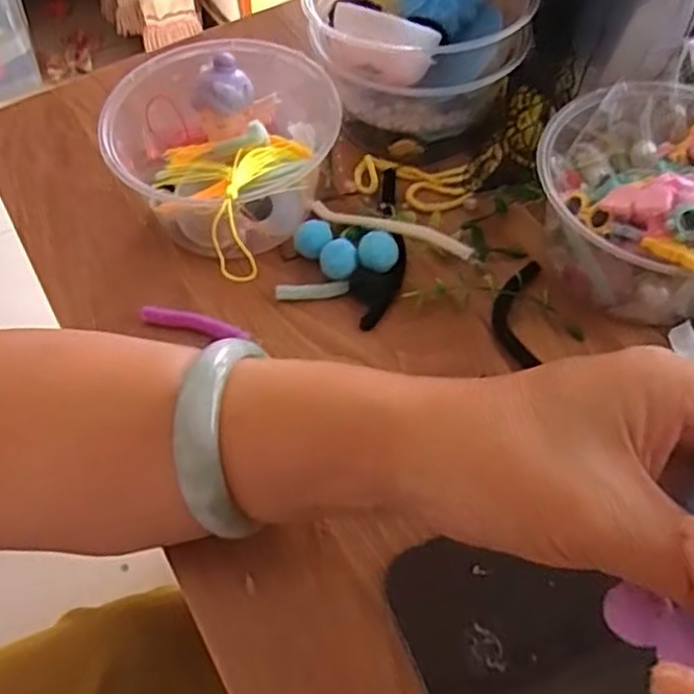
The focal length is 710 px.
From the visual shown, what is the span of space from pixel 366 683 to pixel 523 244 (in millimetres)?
214

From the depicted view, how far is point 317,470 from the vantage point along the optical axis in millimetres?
230

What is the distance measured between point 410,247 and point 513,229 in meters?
0.056

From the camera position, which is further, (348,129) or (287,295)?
(348,129)

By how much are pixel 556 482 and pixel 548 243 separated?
186 millimetres

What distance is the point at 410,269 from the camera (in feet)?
1.135

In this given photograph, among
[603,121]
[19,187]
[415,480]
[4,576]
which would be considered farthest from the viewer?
[4,576]

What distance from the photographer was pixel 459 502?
8.37 inches

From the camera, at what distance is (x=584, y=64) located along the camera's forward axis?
0.364m

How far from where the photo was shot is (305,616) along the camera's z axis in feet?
0.906

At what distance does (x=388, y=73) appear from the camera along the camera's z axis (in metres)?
0.350

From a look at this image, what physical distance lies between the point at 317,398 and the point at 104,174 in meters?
0.236

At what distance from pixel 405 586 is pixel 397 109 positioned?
0.242 metres

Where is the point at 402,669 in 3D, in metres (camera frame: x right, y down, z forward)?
(0.019, 0.115, 0.267)

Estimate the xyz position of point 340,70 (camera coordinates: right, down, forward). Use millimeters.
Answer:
(-3, -141, 353)

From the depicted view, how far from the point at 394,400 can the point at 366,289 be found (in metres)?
0.131

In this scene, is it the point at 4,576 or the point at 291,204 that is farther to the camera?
the point at 4,576

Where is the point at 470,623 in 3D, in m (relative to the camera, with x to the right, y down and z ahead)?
(0.045, 0.100, 0.272)

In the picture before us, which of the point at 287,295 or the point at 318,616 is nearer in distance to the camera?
the point at 318,616

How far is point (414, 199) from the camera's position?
37.9 centimetres

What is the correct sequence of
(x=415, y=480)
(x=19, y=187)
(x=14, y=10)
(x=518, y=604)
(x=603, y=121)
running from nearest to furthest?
(x=415, y=480), (x=518, y=604), (x=603, y=121), (x=19, y=187), (x=14, y=10)

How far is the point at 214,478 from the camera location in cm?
23.5

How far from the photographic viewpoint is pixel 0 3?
1.258 metres
